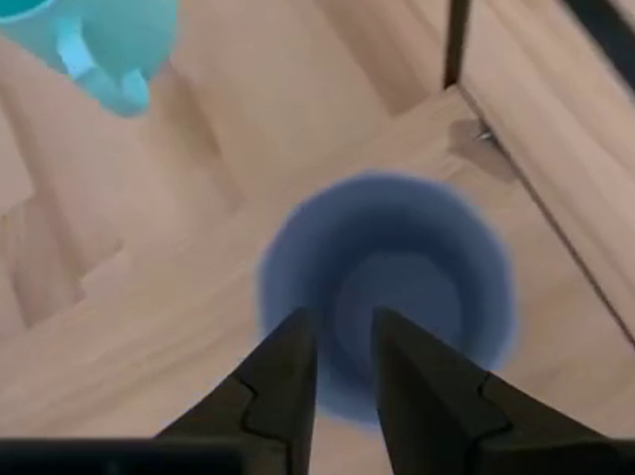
Question: To spot the cyan mug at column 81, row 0 near the end of an edge-to-edge sweep of the photo, should the sweep begin at the left or right edge?
Answer: Right

Question: Measuring the handle's sideways offset from the gripper along the camera's left-to-right axis, is it positive or negative?
Answer: Negative

Question: In a coordinate system for this image where y increases upward, would the handle get a higher y value than the cyan mug?
Answer: No

Question: In standard image coordinates, where y grows downward, which of the handle or the cyan mug has the larger y value?
Answer: The handle

